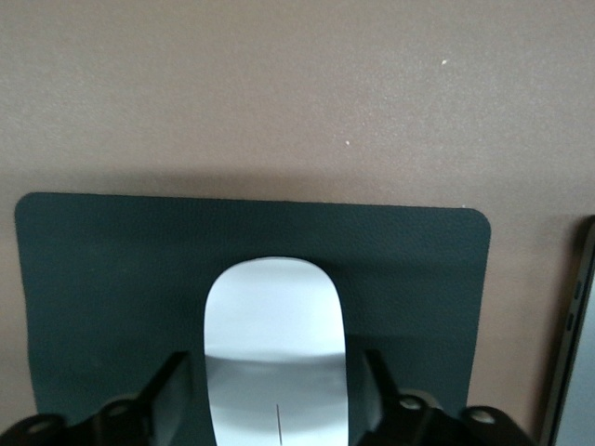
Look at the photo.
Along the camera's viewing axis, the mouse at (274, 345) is 146 mm out.
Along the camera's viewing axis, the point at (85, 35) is 138 mm out.
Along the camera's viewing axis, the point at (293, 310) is 147 mm out.
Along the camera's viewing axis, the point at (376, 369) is 134 mm out.
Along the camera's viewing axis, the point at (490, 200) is 148 mm out.
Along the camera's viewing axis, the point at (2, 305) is 161 mm out.
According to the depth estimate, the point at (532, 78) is 139 mm from the camera.
